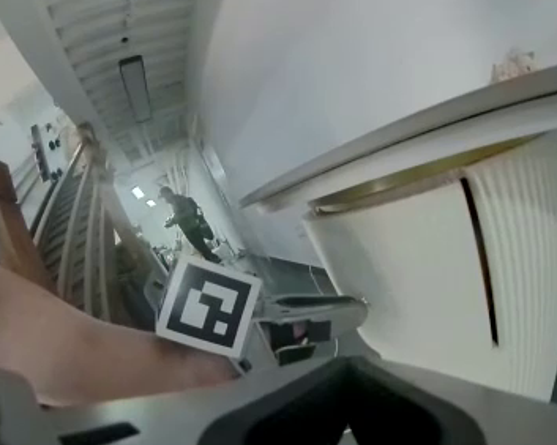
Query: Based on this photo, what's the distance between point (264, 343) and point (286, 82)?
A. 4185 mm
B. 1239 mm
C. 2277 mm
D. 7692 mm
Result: B
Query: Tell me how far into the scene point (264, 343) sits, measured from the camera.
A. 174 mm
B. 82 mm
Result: A
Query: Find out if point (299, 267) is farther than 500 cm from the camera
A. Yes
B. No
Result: B
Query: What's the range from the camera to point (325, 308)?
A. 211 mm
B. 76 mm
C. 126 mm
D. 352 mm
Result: A
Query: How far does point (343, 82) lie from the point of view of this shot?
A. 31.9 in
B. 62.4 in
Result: A
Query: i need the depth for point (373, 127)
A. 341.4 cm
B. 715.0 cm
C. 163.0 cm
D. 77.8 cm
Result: D
